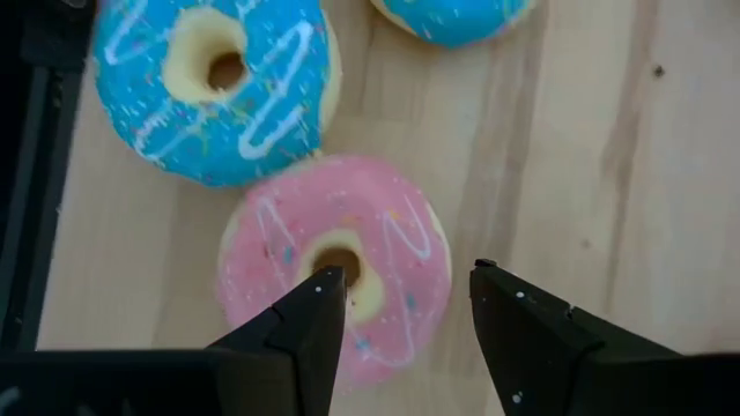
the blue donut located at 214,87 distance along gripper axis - 4.5cm
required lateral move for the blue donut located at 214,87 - Left
